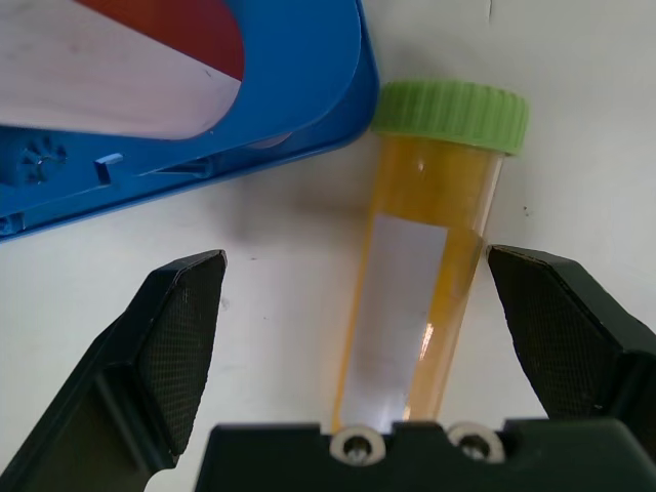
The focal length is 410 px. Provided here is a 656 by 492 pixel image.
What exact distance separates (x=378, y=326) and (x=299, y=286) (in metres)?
0.032

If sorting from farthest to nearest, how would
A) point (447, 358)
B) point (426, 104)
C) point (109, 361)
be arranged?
point (447, 358) > point (426, 104) > point (109, 361)

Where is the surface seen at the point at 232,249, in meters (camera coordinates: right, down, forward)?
(-0.029, 0.001, 0.127)

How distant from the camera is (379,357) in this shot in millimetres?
104

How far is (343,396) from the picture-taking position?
105 millimetres

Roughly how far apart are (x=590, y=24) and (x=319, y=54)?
0.071m

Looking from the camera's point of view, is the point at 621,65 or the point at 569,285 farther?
the point at 621,65

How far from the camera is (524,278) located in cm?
8.6

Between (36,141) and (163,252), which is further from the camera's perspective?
(163,252)

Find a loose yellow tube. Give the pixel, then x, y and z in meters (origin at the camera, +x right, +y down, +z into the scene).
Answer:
(420, 297), at (0.023, 0.012, 0.098)

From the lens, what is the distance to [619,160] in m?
0.104

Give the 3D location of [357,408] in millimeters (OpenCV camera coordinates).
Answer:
(9, 42, 105)

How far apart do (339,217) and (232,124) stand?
0.152ft

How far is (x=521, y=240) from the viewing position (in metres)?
0.110

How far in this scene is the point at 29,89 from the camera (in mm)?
54

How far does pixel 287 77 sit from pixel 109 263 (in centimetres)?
9.4

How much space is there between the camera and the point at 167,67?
0.205ft

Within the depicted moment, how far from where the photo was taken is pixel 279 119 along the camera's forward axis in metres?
0.082
